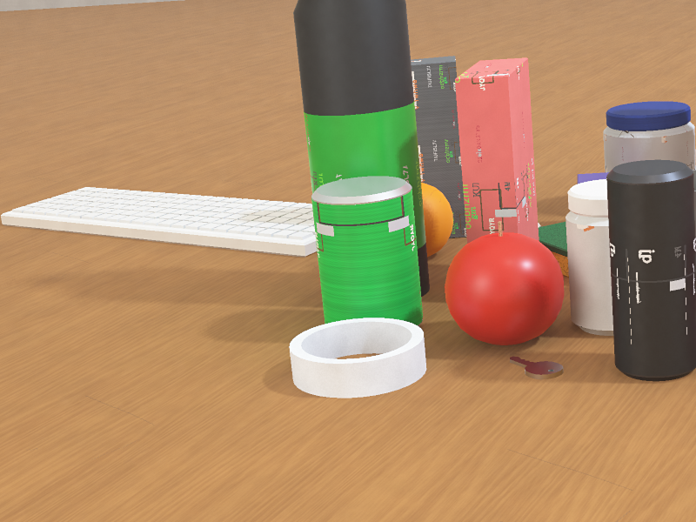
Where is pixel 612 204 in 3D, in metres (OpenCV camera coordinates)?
(0.165, -0.035, 0.814)

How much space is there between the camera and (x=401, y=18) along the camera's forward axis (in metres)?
0.998

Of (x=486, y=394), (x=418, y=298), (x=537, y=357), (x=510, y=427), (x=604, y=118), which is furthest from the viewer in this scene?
(x=604, y=118)

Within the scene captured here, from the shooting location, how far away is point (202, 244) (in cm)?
127.8

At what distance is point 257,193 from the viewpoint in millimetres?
1494

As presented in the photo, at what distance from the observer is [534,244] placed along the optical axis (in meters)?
0.905

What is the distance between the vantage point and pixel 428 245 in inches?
44.67

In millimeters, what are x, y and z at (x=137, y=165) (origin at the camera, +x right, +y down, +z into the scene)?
(-279, -126, 1736)

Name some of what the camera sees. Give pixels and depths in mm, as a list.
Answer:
- can (367,250): 934 mm

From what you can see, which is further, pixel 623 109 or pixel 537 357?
pixel 623 109

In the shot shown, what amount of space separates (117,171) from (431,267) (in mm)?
698

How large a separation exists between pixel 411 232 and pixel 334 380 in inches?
5.87

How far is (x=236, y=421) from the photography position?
0.835 m

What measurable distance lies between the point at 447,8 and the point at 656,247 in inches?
112.06

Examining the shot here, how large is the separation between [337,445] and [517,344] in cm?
19.4

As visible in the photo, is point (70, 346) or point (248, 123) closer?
point (70, 346)

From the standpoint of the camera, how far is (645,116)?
3.908 feet

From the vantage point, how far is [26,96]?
258.5 cm
